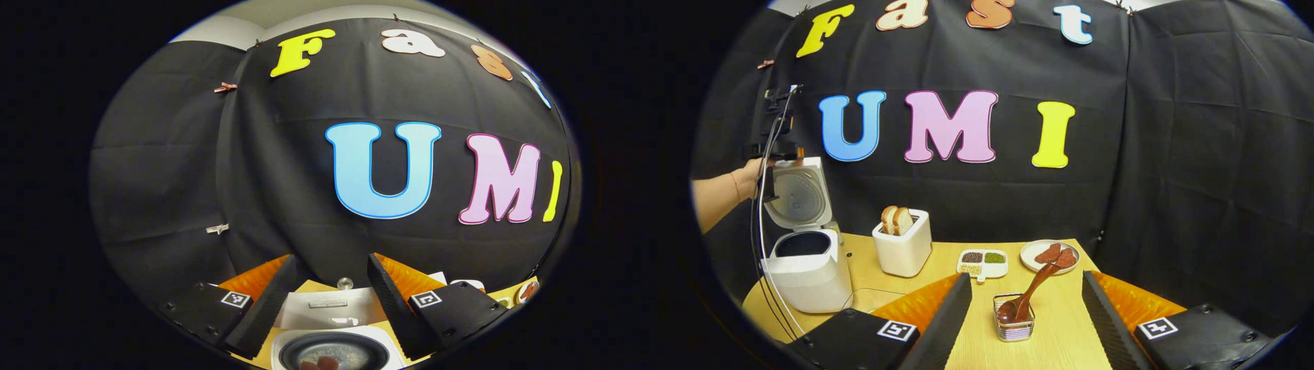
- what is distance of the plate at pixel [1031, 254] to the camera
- around 72.5 centimeters
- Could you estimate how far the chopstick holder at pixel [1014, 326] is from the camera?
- around 36.2 centimeters
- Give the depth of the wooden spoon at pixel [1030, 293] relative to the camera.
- around 39.9 centimeters
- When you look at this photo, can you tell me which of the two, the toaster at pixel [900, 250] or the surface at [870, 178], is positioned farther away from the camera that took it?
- the surface at [870, 178]
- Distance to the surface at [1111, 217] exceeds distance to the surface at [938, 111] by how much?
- around 13.8 centimeters
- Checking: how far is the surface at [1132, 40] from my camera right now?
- around 69.7 centimeters
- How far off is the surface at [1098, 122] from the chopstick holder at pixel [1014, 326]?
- around 89.6 centimeters
